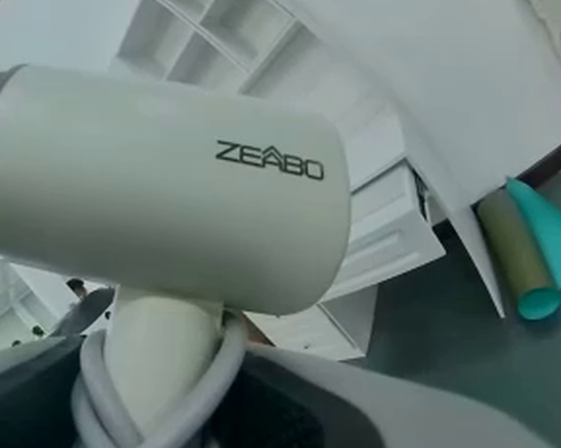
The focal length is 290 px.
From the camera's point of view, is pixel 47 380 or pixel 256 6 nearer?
pixel 47 380

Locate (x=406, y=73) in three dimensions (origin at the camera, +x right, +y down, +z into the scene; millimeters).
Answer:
(569, -600, 1225)

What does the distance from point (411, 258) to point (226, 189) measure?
2.407 ft

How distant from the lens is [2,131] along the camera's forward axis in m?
0.051

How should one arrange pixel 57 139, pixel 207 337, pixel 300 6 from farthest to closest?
pixel 300 6 > pixel 207 337 > pixel 57 139

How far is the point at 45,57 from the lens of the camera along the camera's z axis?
5.152 ft

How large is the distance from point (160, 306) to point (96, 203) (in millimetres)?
39

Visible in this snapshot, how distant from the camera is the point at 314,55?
1.277 m

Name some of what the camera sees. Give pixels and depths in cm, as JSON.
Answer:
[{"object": "hair dryer", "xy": [145, 189], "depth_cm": 6.8}]

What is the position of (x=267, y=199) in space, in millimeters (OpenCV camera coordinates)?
(-3, -7, 84)

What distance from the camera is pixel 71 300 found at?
196.5 cm

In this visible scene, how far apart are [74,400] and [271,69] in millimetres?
1514

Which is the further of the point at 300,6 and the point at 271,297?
the point at 300,6

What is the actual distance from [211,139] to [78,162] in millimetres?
37

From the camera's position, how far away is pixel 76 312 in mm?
1223

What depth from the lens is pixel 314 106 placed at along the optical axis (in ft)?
4.654

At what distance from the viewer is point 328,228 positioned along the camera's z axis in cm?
9.5

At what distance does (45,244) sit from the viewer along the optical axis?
0.063 metres
